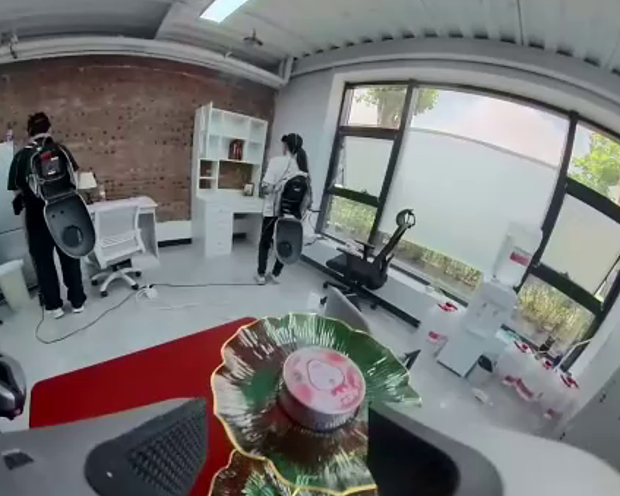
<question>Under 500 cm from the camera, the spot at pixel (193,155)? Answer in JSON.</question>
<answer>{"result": true}</answer>
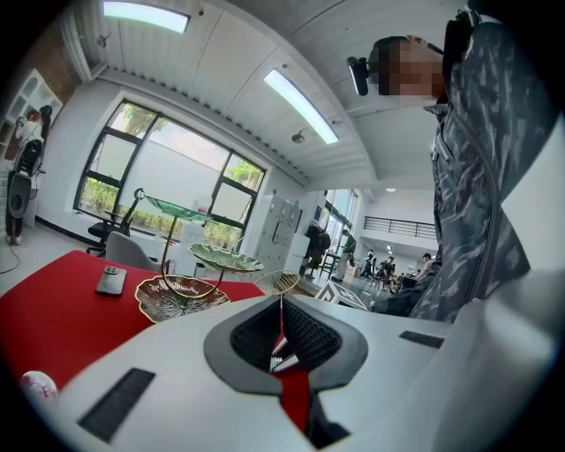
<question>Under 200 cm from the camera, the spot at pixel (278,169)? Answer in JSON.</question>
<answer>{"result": false}</answer>
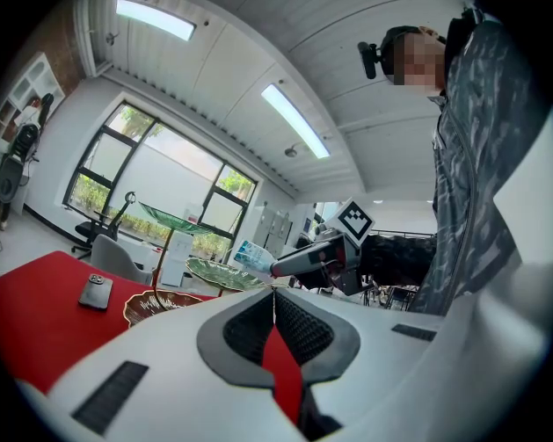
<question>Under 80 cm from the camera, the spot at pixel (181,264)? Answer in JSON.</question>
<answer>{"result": false}</answer>
